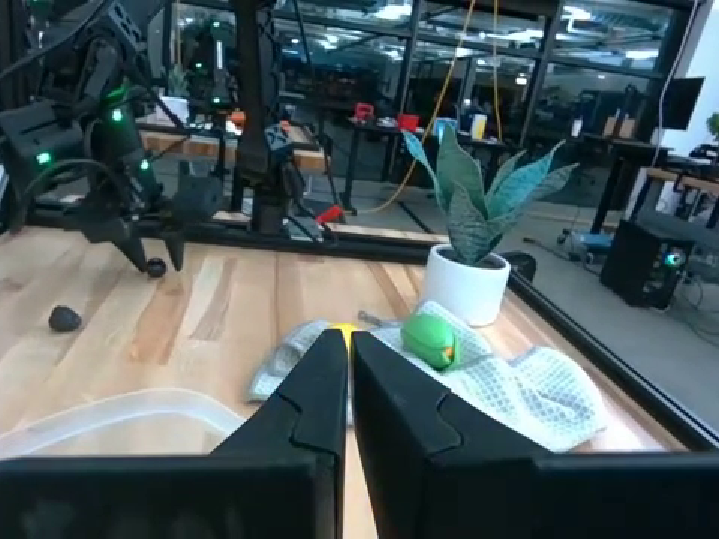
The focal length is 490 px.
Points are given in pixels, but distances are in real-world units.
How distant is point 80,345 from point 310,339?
0.210 m

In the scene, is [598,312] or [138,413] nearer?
[138,413]

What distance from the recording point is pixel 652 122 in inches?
159.26

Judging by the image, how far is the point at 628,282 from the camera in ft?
11.725

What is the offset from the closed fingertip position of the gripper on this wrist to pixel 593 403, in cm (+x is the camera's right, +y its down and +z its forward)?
(20.0, 9.7, 32.8)

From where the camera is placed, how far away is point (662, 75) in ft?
14.126

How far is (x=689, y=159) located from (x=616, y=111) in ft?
2.113

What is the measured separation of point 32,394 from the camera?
0.348 meters

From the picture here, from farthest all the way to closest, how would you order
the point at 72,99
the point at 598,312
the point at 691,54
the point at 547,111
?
the point at 547,111
the point at 691,54
the point at 598,312
the point at 72,99

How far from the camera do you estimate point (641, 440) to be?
1.461 ft

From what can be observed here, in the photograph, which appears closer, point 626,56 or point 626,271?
point 626,271

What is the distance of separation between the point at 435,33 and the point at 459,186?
4462 mm

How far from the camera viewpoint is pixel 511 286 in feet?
2.471

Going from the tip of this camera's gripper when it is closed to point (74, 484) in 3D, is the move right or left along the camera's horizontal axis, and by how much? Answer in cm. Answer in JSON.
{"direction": "left", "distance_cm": 2.0}

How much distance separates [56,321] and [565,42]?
16.696 ft

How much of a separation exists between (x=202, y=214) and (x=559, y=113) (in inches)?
188.88

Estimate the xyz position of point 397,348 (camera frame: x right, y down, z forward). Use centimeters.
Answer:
(3.5, 7.6, 47.6)

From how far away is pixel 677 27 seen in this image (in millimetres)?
4330

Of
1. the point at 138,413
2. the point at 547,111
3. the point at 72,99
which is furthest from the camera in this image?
the point at 547,111

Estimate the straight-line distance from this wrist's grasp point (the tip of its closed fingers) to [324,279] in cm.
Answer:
56.2

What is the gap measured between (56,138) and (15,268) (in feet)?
0.628

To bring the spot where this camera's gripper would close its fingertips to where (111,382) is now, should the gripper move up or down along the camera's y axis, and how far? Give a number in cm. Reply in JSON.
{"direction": "down", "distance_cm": 7.4}

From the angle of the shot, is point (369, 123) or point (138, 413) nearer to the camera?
point (138, 413)

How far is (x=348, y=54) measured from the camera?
4400mm

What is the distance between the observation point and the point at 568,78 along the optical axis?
458.3 cm

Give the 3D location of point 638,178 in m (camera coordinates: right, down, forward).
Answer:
(2.111, -0.690, 3.909)

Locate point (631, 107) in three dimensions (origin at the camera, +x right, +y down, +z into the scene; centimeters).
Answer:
(216.1, -130.1, 409.9)
